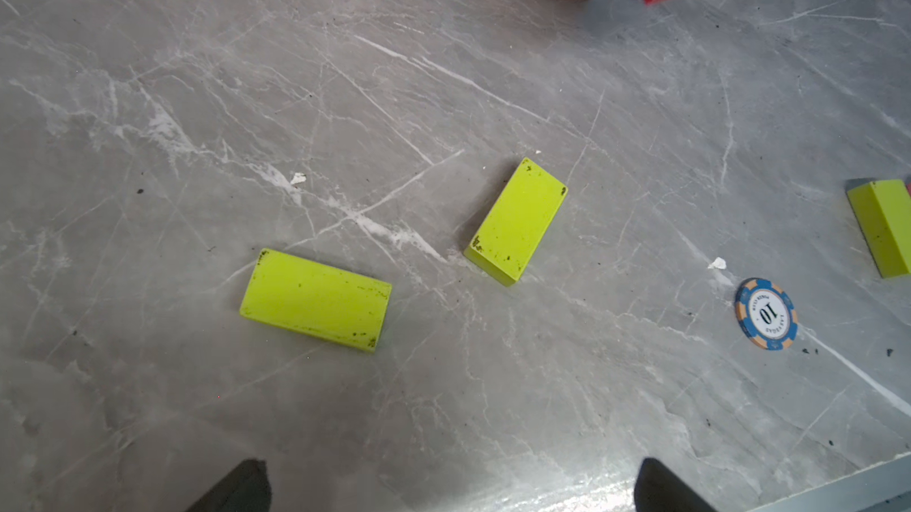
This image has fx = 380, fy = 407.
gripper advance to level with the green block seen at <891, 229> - 7 inches
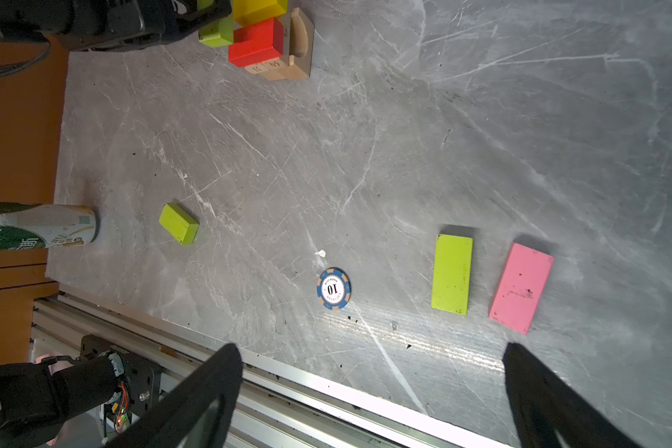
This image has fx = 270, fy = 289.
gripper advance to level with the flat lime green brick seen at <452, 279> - 4 inches
